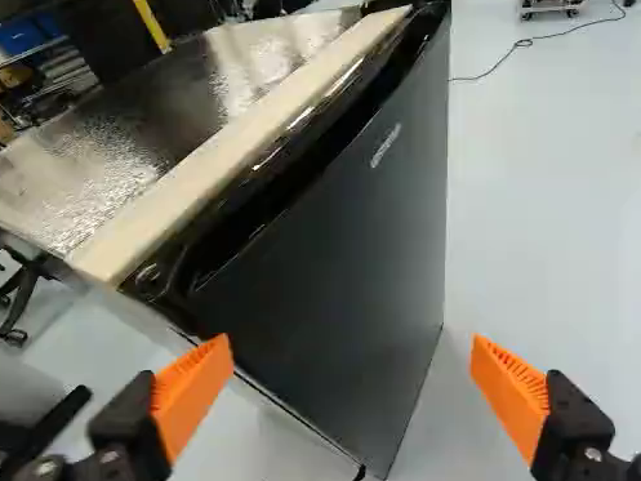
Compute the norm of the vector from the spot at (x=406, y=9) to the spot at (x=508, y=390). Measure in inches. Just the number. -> 16.3
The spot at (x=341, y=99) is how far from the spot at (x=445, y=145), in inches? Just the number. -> 11.0
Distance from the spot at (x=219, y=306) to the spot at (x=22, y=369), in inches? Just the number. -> 51.8
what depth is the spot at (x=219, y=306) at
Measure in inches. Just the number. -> 7.1
